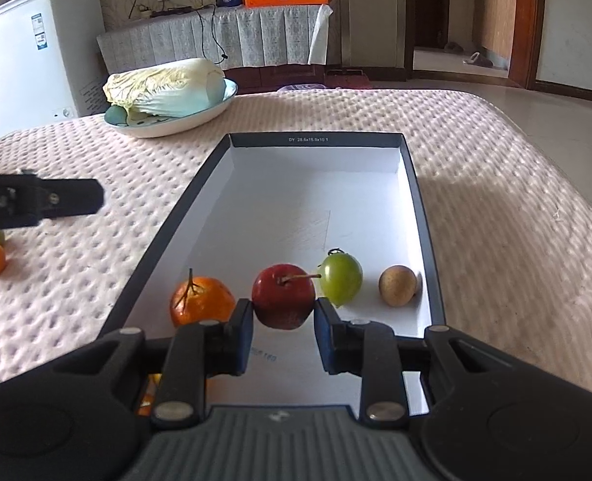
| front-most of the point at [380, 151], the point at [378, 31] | The point at [380, 151] |
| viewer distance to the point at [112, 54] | 1.5 metres |
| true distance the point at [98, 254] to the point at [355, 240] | 0.2 metres |
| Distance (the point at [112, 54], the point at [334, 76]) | 1.2 metres |
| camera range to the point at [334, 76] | 1.8 metres |
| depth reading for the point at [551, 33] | 1.7 metres |
